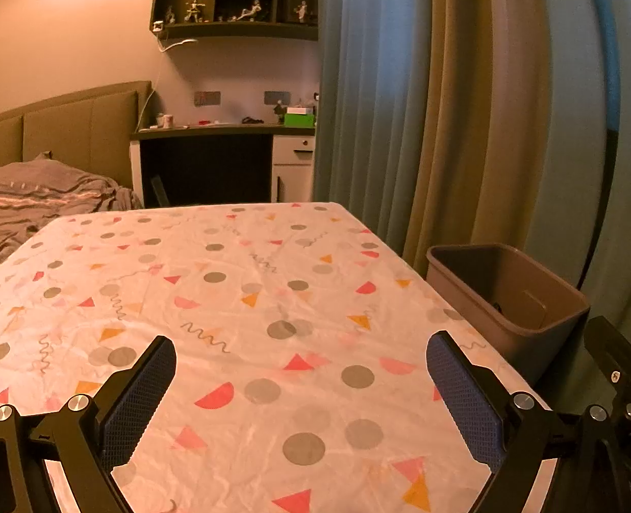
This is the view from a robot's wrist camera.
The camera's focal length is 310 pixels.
<question>Work out how far the surface at (103,334) is from the camera's viewpoint.</question>
<answer>0.29 m.</answer>
<question>Work out how far the padded headboard located at (49,131) is from the camera's viewpoint.</question>
<answer>1.25 m.</answer>
<question>Work out how far the surface at (107,84) is from the camera's viewpoint.</question>
<answer>1.43 m.</answer>
<question>Work out how far the surface at (52,119) is from the camera's viewpoint.</question>
<answer>1.24 m.</answer>
<question>Work out how far the surface at (196,248) is from the camera's viewpoint.</question>
<answer>0.51 m.</answer>
<question>Work out how far the surface at (162,479) is from the camera's viewpoint.</question>
<answer>0.16 m.</answer>
<question>Estimate the distance from the camera to the dark desk located at (213,152).</question>
<answer>1.56 m.</answer>
